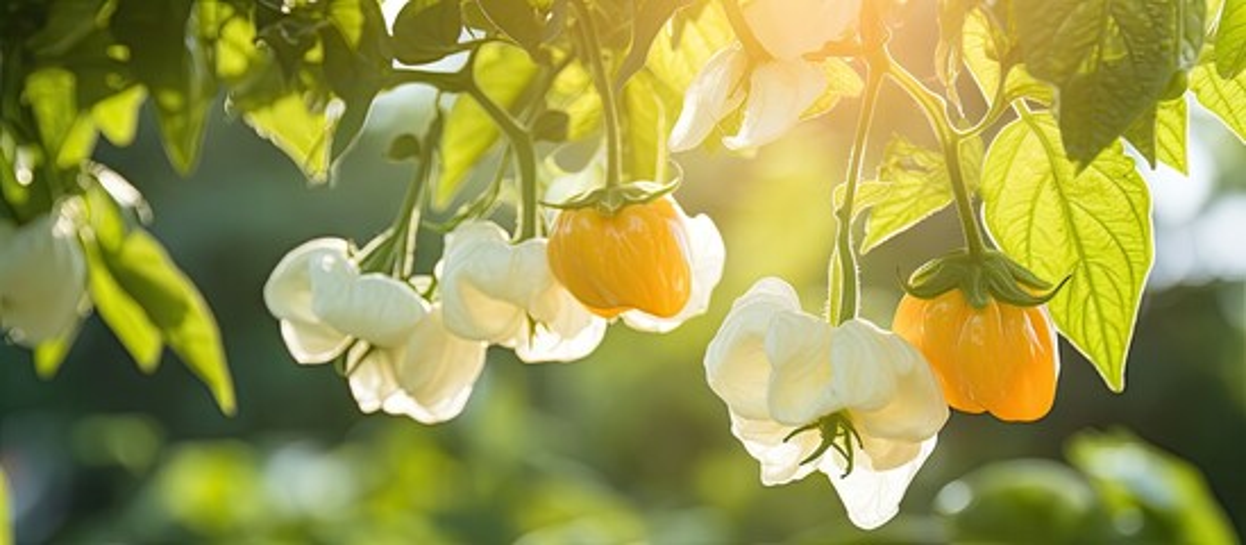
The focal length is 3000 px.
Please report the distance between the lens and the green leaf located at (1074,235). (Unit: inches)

30.9 in.

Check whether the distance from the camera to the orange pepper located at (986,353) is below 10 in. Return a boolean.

False

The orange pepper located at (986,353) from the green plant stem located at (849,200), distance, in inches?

2.1 in.

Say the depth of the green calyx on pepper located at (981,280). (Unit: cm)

75.7 cm.

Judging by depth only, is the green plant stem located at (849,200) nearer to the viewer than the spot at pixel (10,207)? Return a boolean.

True

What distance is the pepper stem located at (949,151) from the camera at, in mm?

767 mm.

